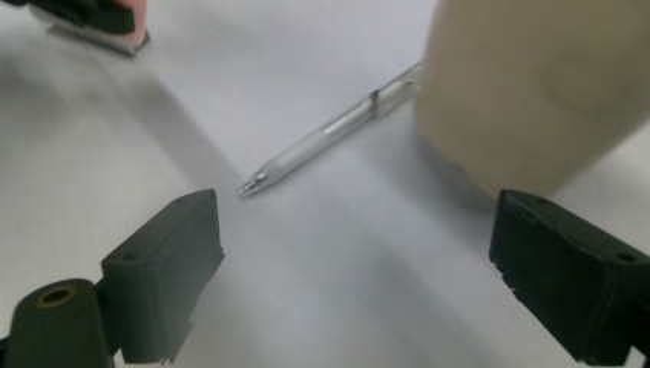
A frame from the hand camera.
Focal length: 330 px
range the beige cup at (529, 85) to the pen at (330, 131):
98 mm
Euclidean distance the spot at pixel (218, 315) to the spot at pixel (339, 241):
63 mm
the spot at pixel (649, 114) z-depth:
95 mm
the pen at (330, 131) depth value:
181 mm
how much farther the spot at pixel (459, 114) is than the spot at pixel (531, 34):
44 mm
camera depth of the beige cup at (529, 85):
105 mm
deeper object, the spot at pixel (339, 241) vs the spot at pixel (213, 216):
the spot at pixel (339, 241)
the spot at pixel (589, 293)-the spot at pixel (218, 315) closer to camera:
the spot at pixel (589, 293)
